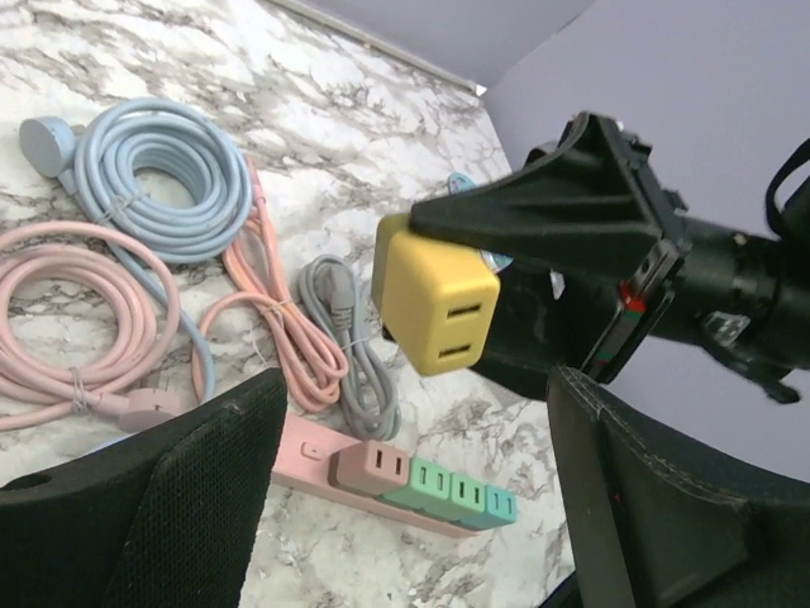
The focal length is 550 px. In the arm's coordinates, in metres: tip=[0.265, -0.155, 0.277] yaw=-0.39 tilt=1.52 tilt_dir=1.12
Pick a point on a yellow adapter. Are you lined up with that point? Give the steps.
Yellow adapter: pixel (436, 285)
Going straight down, the gripper lands at: (85, 540)
Gap right in the picture ~ 0.002 m
Gap up in the picture ~ 0.031 m
Picture right, in the arm's axes = (cos(yaw), sin(yaw)) = (cos(-0.39), sin(-0.39)) = (0.925, -0.380)
Picture up, in the arm's axes = (-sin(yaw), cos(yaw)) = (0.380, 0.925)
Move = gap right * picture right + gap up * picture up = 0.002 * (0.925, -0.380) + 0.031 * (0.380, 0.925) = (0.014, 0.028) m
Goal = tip + move = (0.265, -0.155) + (0.014, 0.028) = (0.279, -0.127) m
Distance to move = sqrt(0.014**2 + 0.028**2) = 0.031 m
Lined up (within 0.02 m)? 0.031 >= 0.02, so no
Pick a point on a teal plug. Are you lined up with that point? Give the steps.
Teal plug: pixel (499, 516)
Going straight down, the gripper lands at: (85, 540)
Gap right in the picture ~ 0.275 m
Gap up in the picture ~ 0.050 m
Picture right, in the arm's axes = (cos(yaw), sin(yaw)) = (cos(-0.39), sin(-0.39)) = (0.925, -0.380)
Picture up, in the arm's axes = (-sin(yaw), cos(yaw)) = (0.380, 0.925)
Move = gap right * picture right + gap up * picture up = 0.275 * (0.925, -0.380) + 0.050 * (0.380, 0.925) = (0.273, -0.058) m
Goal = tip + move = (0.265, -0.155) + (0.273, -0.058) = (0.538, -0.213) m
Distance to move = sqrt(0.273**2 + (-0.058)**2) = 0.279 m
Lined up (within 0.02 m)? 0.279 >= 0.02, so no
